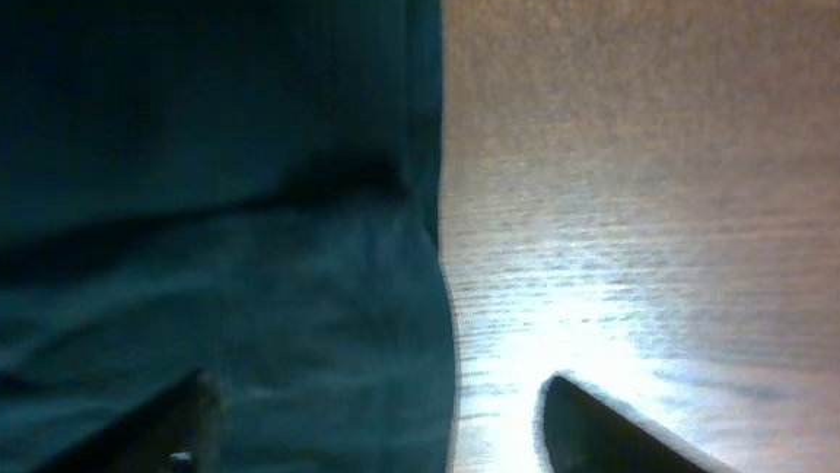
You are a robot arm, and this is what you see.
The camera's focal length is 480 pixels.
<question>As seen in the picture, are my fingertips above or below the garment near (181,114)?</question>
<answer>below</answer>
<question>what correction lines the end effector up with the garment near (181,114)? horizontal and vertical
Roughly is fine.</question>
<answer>left: 59 mm, up: 42 mm</answer>
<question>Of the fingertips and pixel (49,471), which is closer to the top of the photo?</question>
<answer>the fingertips</answer>
